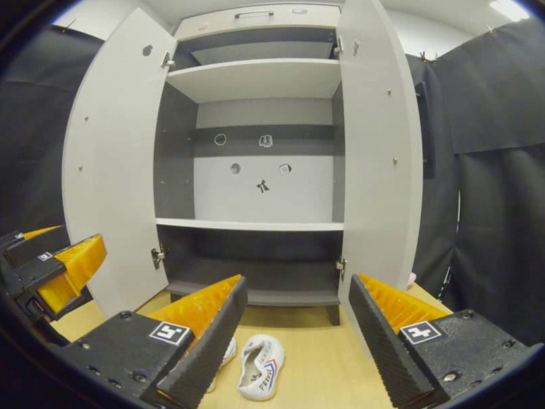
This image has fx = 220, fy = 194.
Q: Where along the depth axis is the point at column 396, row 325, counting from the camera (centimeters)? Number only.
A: 7.5
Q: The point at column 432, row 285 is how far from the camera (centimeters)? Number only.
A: 93.0
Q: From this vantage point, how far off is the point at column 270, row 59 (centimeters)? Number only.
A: 43.8
